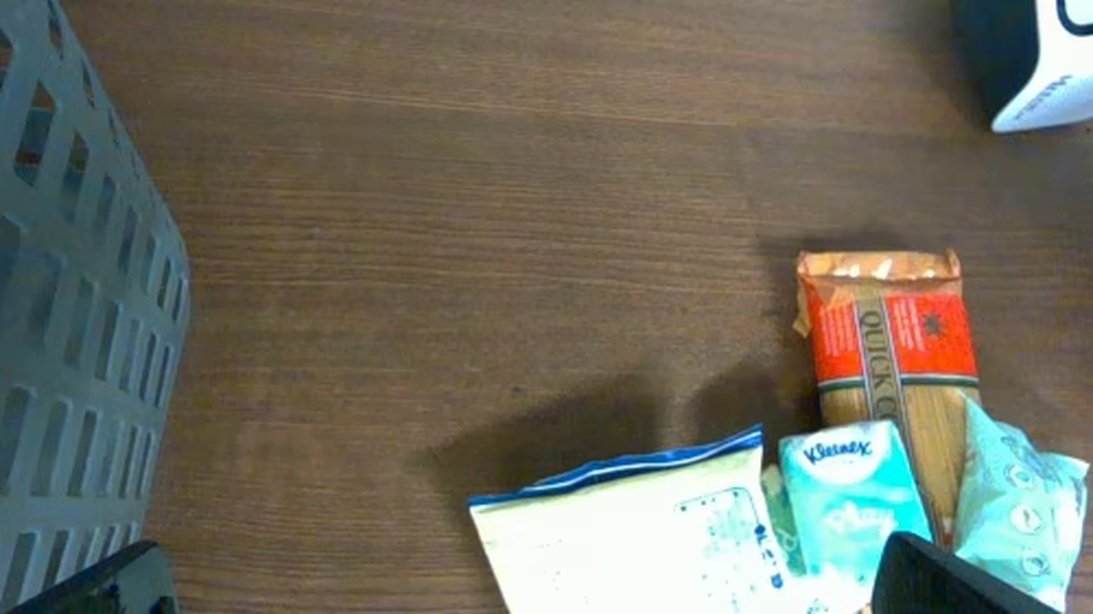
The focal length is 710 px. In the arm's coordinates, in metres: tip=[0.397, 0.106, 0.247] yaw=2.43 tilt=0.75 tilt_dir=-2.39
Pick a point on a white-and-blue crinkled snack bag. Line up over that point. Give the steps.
White-and-blue crinkled snack bag: at (1019, 521)
Where the gripper would land: (473, 548)
Error right in the image ≈ 0.238 m
Error up in the image ≈ 0.012 m
Image right, in the arm's axes = (cos(yaw), sin(yaw)) = (cos(2.43), sin(2.43)) = (-0.757, 0.653)
Image up, in the arm's axes = (-sin(yaw), cos(yaw)) = (-0.653, -0.757)
Move = error right · image right + error up · image up = 0.238 · (-0.757, 0.653) + 0.012 · (-0.653, -0.757) = (-0.188, 0.146) m
Target = tip + move = (0.397, 0.106) + (-0.188, 0.146) = (0.209, 0.252) m
Length of the move = √((-0.188)² + 0.146²) = 0.238 m
Lined up before moving (within 0.02 m)? 0.238 ≥ 0.02, so no
